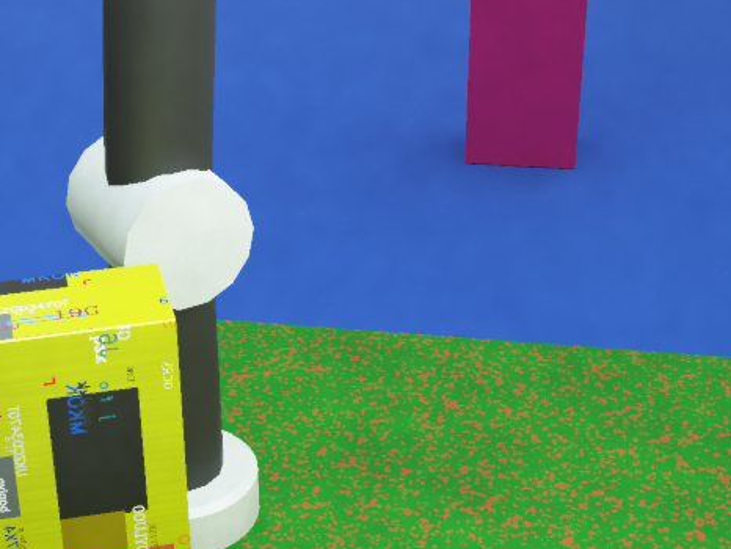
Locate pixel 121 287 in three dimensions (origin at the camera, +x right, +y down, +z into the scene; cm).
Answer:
(-11.3, 0.6, 71.5)

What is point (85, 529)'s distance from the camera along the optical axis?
2.395ft

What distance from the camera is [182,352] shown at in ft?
2.676

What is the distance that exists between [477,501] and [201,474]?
0.544 feet

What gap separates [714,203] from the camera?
284.3 cm

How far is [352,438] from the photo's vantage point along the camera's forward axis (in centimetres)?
96.6

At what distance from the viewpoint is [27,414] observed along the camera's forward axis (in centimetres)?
69.3

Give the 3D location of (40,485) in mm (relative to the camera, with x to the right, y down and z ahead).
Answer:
(-150, 98, 712)

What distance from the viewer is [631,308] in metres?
2.507

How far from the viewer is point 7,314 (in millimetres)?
693

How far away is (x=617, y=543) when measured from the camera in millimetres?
877

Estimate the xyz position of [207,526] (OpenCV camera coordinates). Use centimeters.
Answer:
(-8.6, 13.8, 84.9)

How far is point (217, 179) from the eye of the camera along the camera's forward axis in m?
0.774
